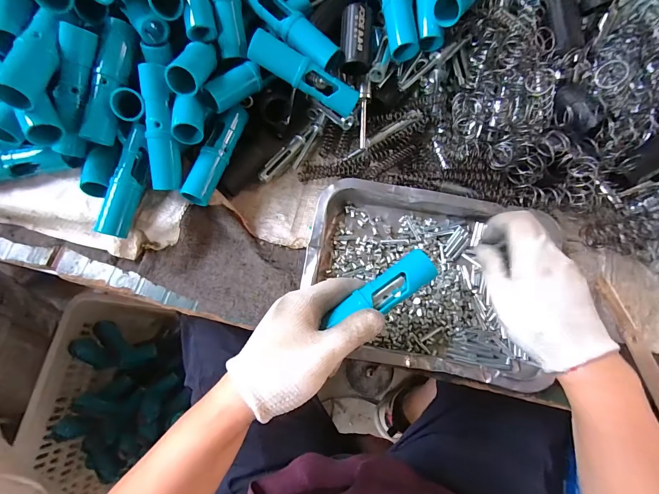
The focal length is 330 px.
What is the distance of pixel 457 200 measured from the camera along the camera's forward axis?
0.348 metres

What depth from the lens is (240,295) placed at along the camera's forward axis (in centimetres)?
36.4

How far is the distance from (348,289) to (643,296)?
329mm

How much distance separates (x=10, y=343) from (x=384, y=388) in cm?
81.2

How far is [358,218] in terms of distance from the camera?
373mm

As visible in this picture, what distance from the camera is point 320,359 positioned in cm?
22.8

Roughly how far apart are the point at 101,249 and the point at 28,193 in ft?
0.318

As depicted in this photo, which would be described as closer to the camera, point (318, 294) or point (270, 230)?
point (318, 294)

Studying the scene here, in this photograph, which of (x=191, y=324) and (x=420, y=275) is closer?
(x=420, y=275)

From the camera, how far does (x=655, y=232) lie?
0.354 metres

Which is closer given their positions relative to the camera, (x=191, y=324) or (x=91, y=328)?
(x=191, y=324)

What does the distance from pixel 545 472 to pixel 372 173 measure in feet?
1.430

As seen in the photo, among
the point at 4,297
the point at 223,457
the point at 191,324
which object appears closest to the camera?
the point at 223,457

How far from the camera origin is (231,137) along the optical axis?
1.201ft

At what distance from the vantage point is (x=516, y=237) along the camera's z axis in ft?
0.903

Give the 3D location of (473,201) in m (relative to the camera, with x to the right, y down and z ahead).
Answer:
(0.153, -0.048, 0.347)

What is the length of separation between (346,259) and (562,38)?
12.44 inches

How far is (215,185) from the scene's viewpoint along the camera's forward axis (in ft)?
1.184

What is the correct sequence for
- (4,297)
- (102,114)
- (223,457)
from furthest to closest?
(4,297)
(102,114)
(223,457)

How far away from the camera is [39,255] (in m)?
0.388

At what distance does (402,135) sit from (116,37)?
313 mm

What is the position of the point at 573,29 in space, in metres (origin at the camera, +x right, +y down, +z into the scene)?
(0.249, -0.222, 0.334)

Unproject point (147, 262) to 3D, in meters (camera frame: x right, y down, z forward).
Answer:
(-0.208, 0.018, 0.373)
